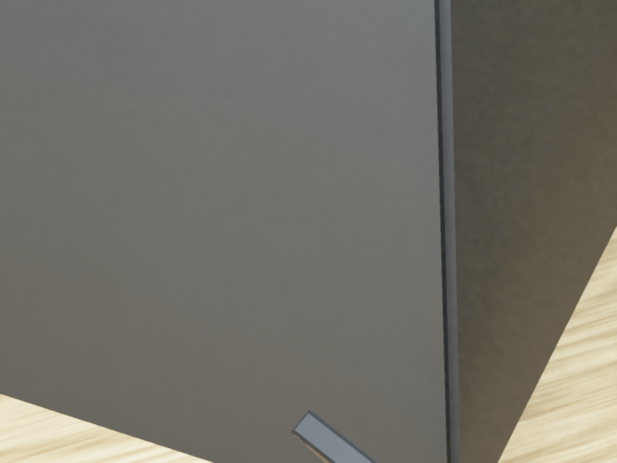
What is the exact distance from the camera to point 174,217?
2.651ft

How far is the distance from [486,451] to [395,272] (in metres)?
0.118

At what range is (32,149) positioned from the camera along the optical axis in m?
0.815

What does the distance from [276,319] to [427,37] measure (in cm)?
15.6

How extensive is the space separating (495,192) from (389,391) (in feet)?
0.269

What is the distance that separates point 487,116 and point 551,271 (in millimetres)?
145

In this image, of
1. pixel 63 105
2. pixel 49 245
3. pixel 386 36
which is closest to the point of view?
pixel 386 36

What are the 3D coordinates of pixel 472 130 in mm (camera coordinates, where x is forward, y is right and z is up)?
(746, 51, 31)

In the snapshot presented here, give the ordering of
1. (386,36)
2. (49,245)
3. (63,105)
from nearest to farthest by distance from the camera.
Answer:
1. (386,36)
2. (63,105)
3. (49,245)

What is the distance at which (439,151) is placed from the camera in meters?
0.732

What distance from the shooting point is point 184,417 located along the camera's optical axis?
34.89 inches

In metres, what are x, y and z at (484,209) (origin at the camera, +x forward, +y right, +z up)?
(0.783, 0.057, 0.007)

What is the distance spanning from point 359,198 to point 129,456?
0.621 ft

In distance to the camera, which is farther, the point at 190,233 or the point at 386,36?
the point at 190,233

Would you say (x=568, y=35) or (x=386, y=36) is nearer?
(x=386, y=36)

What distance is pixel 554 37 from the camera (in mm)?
807

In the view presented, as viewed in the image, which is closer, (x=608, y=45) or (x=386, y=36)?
(x=386, y=36)

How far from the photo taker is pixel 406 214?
75.7cm

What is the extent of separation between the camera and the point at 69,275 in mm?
856

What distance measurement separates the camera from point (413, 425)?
2.724 ft

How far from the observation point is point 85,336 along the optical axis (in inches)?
34.55

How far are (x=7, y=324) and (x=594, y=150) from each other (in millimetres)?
227

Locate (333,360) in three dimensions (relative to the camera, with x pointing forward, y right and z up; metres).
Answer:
(0.825, 0.009, -0.044)
